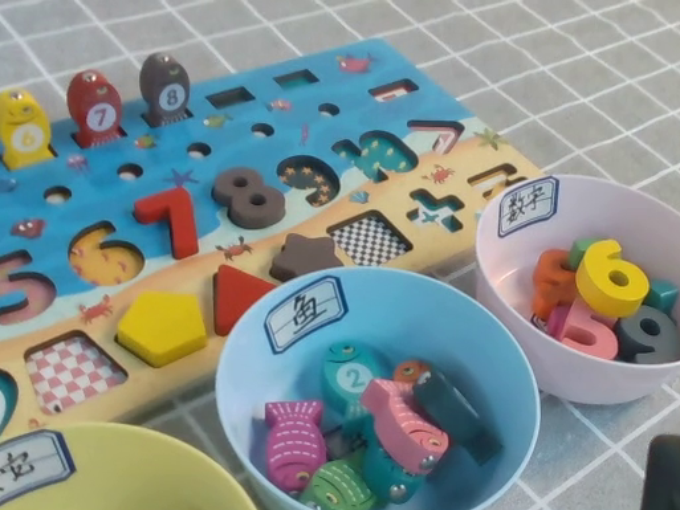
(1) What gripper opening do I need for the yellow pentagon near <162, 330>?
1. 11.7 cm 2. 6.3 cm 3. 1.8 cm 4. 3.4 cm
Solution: 4
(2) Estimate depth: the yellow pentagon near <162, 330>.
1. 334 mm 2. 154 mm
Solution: 1
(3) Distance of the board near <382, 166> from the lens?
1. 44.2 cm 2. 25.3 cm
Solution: 1
